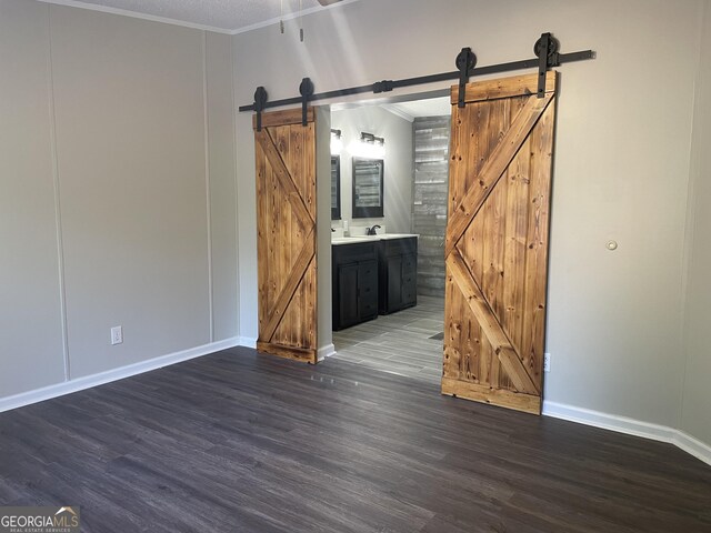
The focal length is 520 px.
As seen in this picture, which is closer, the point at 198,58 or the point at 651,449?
the point at 651,449

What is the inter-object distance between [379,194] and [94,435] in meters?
4.63

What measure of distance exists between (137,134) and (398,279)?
3.47 metres

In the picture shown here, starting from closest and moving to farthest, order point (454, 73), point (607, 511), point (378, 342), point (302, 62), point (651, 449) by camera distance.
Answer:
point (607, 511), point (651, 449), point (454, 73), point (302, 62), point (378, 342)

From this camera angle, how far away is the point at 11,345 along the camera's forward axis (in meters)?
3.28

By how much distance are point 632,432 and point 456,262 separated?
1.42 metres

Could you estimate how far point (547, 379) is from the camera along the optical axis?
10.6ft

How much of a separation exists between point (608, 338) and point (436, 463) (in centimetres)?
126

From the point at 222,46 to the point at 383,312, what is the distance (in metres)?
3.31

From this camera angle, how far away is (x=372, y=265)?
579 cm

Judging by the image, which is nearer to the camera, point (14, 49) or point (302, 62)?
point (14, 49)

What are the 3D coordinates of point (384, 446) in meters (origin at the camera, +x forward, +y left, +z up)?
(2.81, -0.16, -0.97)

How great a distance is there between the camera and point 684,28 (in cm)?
266

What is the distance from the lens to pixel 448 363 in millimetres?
3553

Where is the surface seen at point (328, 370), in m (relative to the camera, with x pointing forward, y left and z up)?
(4.10, 0.21, -0.82)

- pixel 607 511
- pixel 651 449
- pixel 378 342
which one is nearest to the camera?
pixel 607 511

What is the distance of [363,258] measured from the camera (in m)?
5.62

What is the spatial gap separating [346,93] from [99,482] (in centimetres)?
297

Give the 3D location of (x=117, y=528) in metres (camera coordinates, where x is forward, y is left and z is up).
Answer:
(2.10, 0.96, -1.06)

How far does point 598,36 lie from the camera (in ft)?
9.51

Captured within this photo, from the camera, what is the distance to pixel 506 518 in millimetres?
2174

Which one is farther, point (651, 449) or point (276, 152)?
point (276, 152)

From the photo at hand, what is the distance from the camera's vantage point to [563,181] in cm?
307
